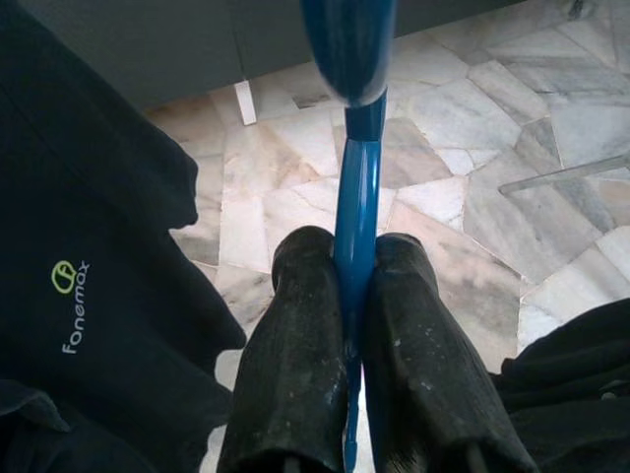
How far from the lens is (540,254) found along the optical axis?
906 millimetres

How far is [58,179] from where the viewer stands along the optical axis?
0.838 feet

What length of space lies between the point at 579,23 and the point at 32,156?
170.2 cm

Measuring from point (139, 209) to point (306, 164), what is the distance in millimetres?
800

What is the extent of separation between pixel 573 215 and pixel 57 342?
1.07 meters

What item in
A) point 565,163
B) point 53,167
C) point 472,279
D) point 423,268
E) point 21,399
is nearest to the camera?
point 423,268

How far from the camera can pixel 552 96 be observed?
1177 millimetres

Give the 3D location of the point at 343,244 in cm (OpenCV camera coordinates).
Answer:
(0.6, 0.1, 8.3)

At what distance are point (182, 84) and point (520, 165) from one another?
0.87m

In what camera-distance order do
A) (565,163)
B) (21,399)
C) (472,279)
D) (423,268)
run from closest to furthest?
(423,268)
(21,399)
(472,279)
(565,163)

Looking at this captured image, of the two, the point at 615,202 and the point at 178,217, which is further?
the point at 615,202

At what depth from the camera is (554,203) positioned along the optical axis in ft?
3.21

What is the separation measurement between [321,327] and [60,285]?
274 mm

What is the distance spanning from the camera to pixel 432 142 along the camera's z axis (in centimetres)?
110.3

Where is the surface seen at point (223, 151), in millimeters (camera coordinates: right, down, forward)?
(-263, -252, 1121)

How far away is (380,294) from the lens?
7.3 cm

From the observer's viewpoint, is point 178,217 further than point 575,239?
No

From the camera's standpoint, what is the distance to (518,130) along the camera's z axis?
1110 millimetres

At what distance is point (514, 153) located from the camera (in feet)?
3.50

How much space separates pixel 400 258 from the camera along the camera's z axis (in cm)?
8.3

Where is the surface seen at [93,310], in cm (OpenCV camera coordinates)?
(-17.2, 5.5, 30.1)

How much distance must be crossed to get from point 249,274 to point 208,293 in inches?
17.51

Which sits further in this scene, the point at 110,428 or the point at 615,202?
the point at 615,202
